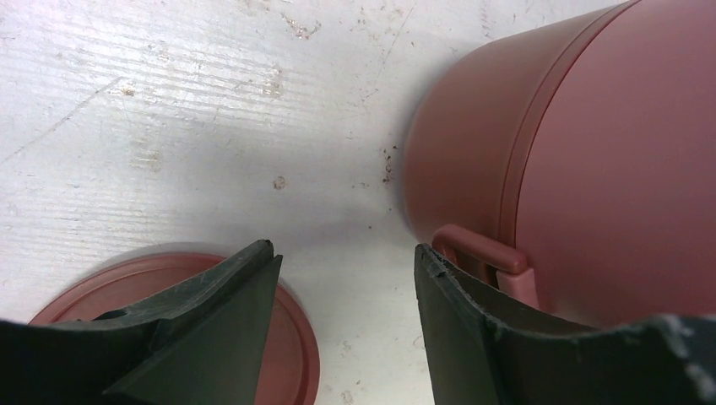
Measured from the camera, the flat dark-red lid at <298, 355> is 8.2 in away.
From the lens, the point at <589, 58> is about 4.2 in away.
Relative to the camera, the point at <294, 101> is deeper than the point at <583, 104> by 3.1 in.
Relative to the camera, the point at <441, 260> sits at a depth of 4.6 in.
